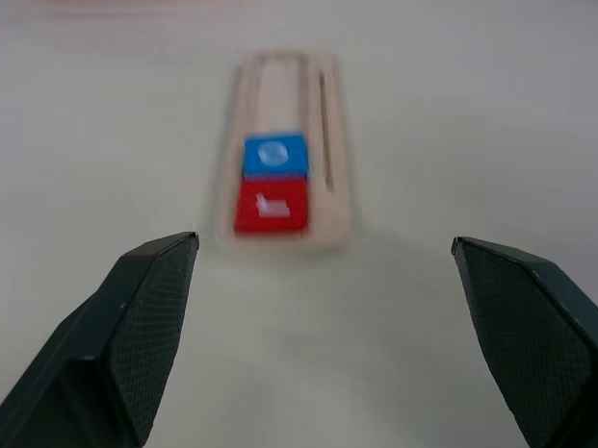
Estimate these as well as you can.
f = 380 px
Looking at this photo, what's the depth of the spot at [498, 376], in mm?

80 millimetres

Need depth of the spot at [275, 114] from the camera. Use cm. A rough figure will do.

24 centimetres

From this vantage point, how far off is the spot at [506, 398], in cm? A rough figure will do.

8 centimetres

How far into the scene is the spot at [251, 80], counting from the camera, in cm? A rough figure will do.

27 centimetres

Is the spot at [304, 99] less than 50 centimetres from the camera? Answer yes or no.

Yes

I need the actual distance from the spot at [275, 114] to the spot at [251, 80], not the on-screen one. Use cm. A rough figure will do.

5 centimetres

